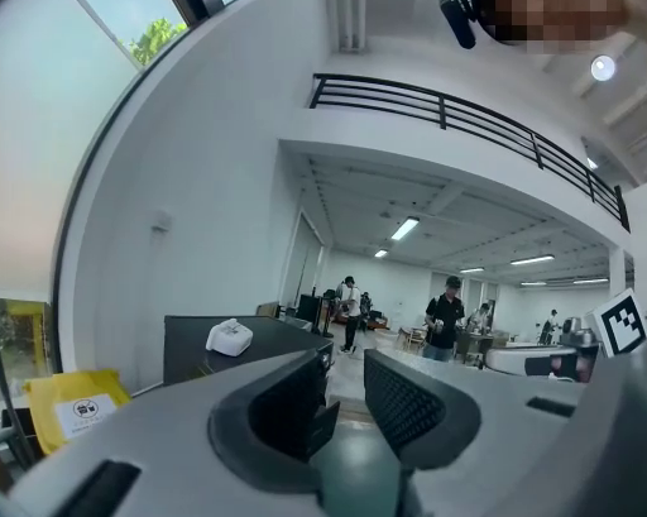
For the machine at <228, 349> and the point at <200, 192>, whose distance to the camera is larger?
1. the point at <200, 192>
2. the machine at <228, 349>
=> 1.
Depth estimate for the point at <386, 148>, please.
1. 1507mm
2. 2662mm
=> 1.
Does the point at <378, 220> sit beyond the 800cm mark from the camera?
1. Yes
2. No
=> 2.
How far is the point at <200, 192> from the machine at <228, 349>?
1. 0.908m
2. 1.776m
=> 1.
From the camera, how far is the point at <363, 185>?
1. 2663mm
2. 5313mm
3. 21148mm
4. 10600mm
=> 1.
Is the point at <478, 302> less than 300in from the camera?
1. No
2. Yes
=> 2.
